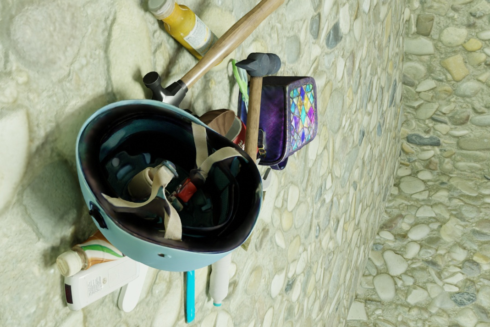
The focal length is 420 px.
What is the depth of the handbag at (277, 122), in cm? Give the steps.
Opposite edges: (277, 76), (277, 170)
Real size parallel to the image plane: about 22.4 cm
Apparent size = 170 - 76 = 94 px
Depth = focal length * real size / apparent size = 420 * 22.4 / 94 = 100.1 cm
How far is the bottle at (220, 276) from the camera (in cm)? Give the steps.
Opposite edges: (223, 257), (218, 306)
Real size parallel to the image plane: about 11.4 cm
Apparent size = sqrt((223 - 218)^2 + (306 - 257)^2) = 49 px
Depth = focal length * real size / apparent size = 420 * 11.4 / 49 = 97.7 cm
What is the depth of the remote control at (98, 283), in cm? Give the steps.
Opposite edges: (66, 298), (143, 264)
Real size parallel to the image plane: about 13.2 cm
Apparent size = sqrt((143 - 66)^2 + (298 - 264)^2) = 84 px
Depth = focal length * real size / apparent size = 420 * 13.2 / 84 = 66.0 cm
